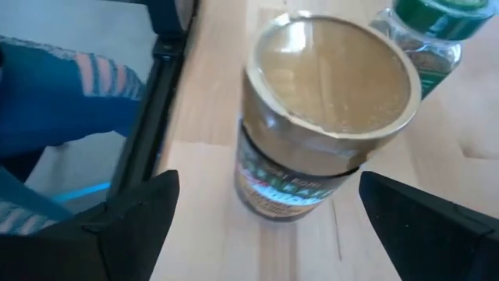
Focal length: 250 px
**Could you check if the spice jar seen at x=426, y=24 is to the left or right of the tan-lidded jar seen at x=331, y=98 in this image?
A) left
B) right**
B

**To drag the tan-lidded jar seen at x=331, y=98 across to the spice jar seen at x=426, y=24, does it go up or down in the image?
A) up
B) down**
A

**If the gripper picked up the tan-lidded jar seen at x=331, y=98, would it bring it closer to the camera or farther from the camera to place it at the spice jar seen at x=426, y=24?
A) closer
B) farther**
B

